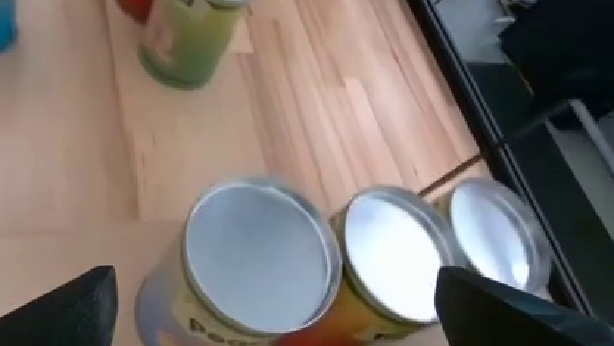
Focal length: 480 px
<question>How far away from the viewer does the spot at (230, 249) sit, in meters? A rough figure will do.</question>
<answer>Around 0.18 meters.</answer>
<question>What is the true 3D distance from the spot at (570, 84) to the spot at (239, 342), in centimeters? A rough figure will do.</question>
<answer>Around 256 centimeters.</answer>
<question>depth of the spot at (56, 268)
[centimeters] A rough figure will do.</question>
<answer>Around 23 centimeters.</answer>
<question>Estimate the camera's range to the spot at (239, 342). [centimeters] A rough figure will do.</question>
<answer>Around 19 centimeters.</answer>
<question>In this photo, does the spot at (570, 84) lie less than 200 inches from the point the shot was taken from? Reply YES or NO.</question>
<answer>YES.</answer>
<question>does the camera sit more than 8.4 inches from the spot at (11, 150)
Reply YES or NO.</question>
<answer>YES.</answer>
